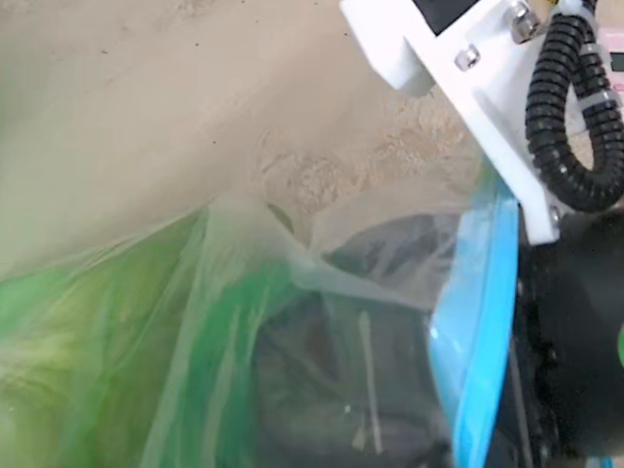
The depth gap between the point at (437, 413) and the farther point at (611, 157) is 3.6 centimetres.
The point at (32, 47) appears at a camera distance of 50.1 centimetres.
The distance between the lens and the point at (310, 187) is 40.5 centimetres.
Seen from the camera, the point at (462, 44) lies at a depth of 14.6 centimetres.
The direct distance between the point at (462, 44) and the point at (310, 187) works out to 26.2 centimetres.
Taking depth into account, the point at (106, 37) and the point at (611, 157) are 44.4 centimetres apart.
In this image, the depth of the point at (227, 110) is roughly 44.8 centimetres.
